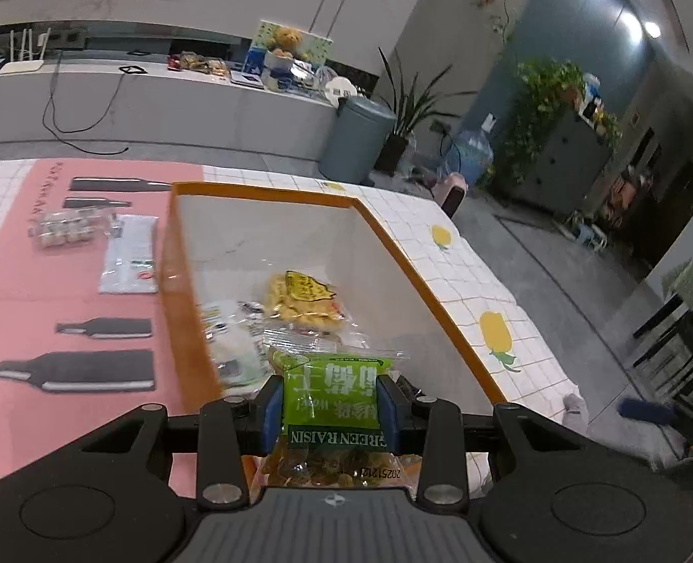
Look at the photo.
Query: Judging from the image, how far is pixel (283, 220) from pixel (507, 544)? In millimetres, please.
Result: It's about 380 millimetres.
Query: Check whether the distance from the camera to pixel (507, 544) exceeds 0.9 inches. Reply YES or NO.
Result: YES.
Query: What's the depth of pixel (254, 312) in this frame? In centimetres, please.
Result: It's 32.5 centimetres away.
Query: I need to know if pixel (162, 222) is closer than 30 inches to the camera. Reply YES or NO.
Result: YES.
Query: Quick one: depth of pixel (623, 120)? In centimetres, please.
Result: The depth is 284.1 centimetres.
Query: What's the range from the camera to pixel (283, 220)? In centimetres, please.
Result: The depth is 39.7 centimetres.
